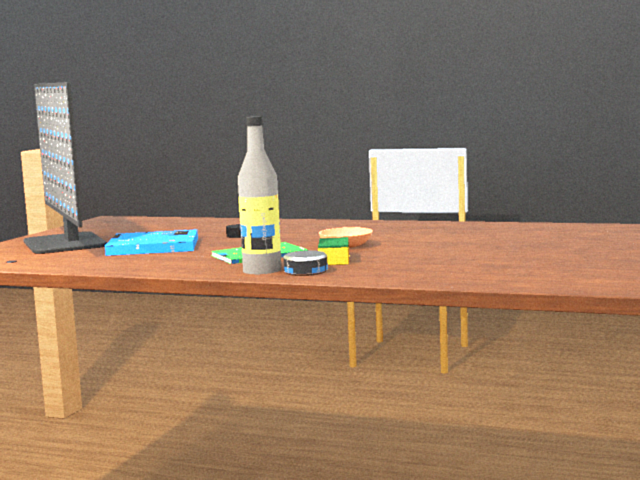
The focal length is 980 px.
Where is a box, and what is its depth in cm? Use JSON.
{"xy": [152, 242], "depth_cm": 218.6}
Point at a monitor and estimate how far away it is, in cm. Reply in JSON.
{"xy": [60, 171], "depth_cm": 227.0}
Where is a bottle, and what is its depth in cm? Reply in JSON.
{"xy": [259, 206], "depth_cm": 187.9}
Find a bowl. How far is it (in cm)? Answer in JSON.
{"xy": [355, 234], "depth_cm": 221.1}
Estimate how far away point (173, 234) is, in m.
2.287
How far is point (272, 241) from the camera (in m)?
1.899
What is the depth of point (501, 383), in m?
3.712
